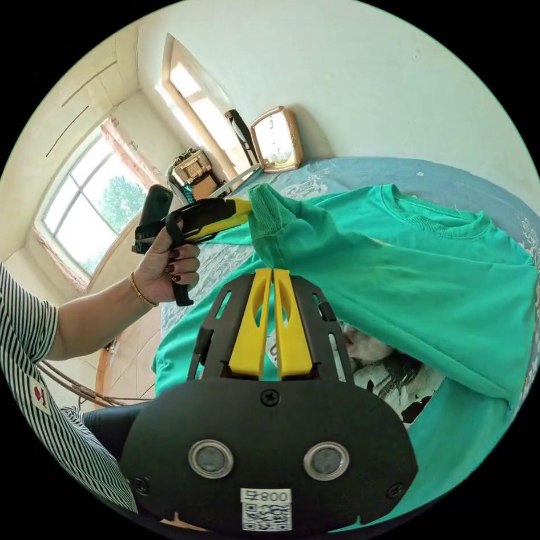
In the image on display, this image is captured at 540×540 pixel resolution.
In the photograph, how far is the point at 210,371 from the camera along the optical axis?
0.181ft

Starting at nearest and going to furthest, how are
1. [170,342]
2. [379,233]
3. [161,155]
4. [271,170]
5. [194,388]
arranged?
[194,388] < [379,233] < [170,342] < [271,170] < [161,155]

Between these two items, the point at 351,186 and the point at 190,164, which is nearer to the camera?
the point at 351,186

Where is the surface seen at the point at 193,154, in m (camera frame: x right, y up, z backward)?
(-1.318, 2.003, -2.192)

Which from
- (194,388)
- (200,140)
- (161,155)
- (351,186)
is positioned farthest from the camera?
(161,155)

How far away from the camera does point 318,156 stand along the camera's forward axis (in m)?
0.897

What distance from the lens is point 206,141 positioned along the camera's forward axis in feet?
6.423

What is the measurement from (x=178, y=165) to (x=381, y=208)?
304.9 centimetres

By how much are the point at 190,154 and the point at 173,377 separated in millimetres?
3272

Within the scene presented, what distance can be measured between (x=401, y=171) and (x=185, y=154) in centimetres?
320.8

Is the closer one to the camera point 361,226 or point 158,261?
point 158,261

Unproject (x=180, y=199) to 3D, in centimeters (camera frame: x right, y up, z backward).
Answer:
(-175.5, 139.3, -271.9)

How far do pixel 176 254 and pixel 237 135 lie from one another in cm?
174.7

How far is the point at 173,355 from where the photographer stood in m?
0.371

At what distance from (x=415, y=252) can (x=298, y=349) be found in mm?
336

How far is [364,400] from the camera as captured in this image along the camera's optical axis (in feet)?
0.130

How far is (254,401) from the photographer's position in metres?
0.042

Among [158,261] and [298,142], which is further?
[298,142]

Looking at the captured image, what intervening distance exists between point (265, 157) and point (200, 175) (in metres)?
1.816

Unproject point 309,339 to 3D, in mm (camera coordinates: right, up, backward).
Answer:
(19, -32, -70)

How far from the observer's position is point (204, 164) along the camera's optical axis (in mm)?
2357

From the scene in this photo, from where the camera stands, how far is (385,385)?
0.509 feet

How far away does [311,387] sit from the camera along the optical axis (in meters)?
0.046
